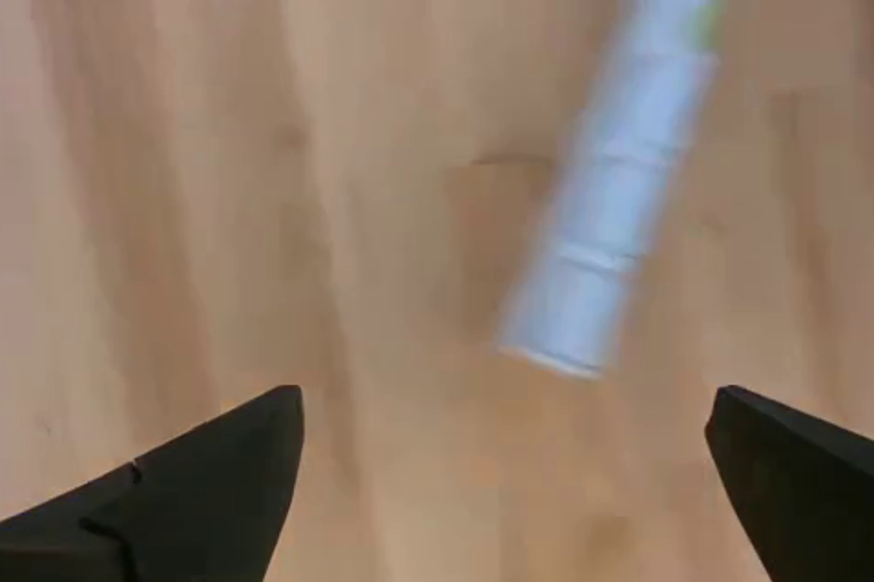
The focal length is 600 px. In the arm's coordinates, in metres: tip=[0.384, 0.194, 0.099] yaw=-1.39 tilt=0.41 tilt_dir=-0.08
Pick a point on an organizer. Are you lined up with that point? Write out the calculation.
Organizer: pixel (604, 208)
Where the gripper would land: (458, 378)
Gap right in the image ≈ 0.058 m
Gap up in the image ≈ 0.067 m
Image right, in the arm's axes = (cos(yaw), sin(yaw)) = (cos(-1.39), sin(-1.39)) = (0.180, -0.984)
Image up, in the arm's axes = (-sin(yaw), cos(yaw)) = (0.984, 0.180)
Move = gap right × image right + gap up × image up = 0.058 × (0.180, -0.984) + 0.067 × (0.984, 0.180) = (0.076, -0.045) m
Target = tip + move = (0.384, 0.194) + (0.076, -0.045) = (0.460, 0.149) m
Length of the move = √(0.076² + (-0.045)²) = 0.088 m
Lined up (within 0.02 m)? 0.088 ≥ 0.02, so no
